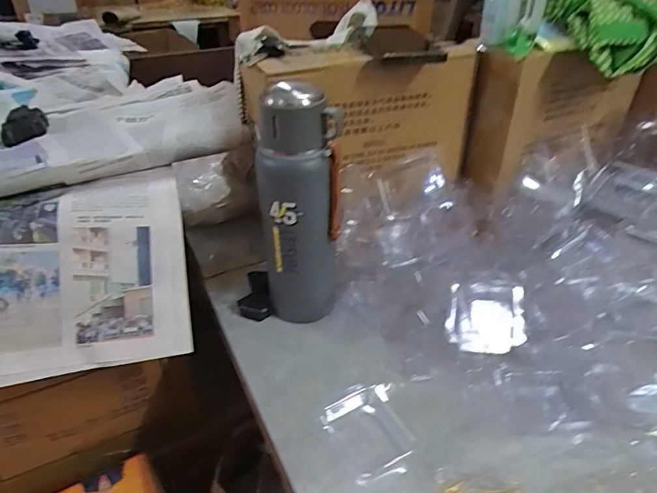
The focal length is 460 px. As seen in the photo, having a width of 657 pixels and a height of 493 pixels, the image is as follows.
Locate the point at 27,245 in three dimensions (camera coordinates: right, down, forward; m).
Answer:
(-0.319, -0.001, 0.484)

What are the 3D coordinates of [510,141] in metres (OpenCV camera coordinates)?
(0.245, -0.141, 0.615)

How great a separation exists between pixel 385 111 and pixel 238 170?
32.2 centimetres

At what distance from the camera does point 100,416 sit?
685 millimetres

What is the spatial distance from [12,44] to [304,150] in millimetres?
1242

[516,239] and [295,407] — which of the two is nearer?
[295,407]

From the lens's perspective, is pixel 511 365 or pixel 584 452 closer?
pixel 584 452

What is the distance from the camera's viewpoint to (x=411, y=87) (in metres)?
0.57

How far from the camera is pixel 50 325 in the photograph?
49.6cm

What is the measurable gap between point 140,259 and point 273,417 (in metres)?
0.24

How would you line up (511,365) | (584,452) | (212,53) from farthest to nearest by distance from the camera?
(212,53), (511,365), (584,452)

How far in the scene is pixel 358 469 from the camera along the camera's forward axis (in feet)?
1.34

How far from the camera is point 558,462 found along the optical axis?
416 millimetres

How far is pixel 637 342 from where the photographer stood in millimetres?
453

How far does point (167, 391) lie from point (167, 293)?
35.8cm

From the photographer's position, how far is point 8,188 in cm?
51.0

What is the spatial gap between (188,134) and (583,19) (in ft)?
1.70

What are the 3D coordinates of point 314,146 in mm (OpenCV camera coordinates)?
(-14, -98, 449)

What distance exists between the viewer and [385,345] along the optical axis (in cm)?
52.2

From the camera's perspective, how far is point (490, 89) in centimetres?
60.0

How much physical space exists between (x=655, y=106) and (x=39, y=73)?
124.1cm

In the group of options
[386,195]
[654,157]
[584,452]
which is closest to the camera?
[584,452]

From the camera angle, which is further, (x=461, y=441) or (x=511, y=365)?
(x=511, y=365)
